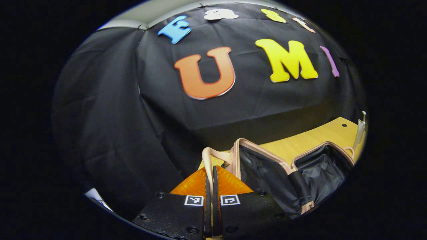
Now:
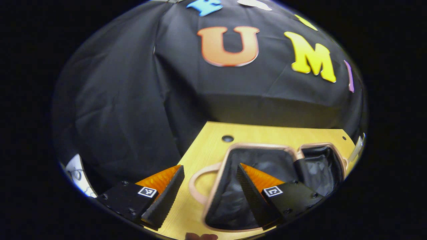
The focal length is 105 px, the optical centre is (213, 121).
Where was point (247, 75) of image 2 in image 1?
[230, 103]
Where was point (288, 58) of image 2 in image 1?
[264, 70]
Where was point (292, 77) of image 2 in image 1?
[273, 91]
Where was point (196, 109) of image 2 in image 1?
[192, 142]
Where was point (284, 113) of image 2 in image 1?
[274, 127]
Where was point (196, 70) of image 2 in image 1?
[183, 107]
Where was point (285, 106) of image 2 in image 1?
[274, 121]
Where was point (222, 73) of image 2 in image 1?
[207, 106]
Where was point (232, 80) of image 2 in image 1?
[218, 110]
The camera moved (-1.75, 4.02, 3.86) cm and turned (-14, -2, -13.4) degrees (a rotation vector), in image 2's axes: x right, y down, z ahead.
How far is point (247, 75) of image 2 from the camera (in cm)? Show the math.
In image 1: (230, 103)
Lens distortion: too large to triangulate
Estimated depth ≈ 39.7 cm
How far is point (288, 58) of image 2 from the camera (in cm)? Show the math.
In image 1: (264, 70)
Lens distortion: too large to triangulate
Estimated depth ≈ 29.8 cm
